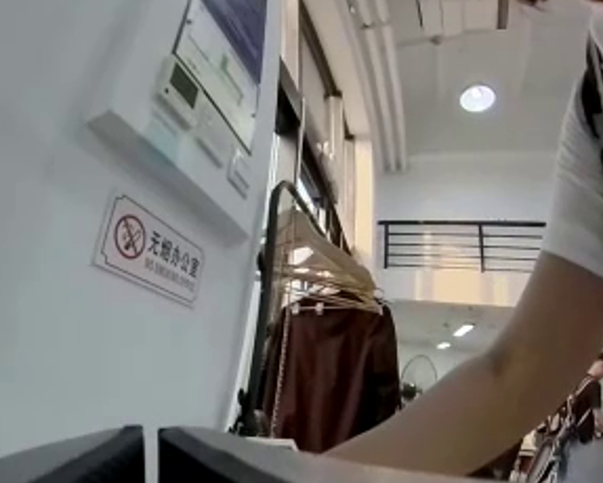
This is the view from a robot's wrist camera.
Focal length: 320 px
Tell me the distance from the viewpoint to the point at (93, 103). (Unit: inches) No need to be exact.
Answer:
It's 13 in away.
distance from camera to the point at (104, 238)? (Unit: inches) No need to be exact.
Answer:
Roughly 14 in from the viewpoint.
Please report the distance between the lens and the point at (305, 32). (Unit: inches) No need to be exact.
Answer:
137 in.
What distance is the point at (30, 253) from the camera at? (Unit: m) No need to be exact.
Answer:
It's 0.25 m away.
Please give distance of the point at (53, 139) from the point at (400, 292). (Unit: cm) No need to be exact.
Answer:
It's about 570 cm.
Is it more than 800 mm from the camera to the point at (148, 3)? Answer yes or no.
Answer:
No.
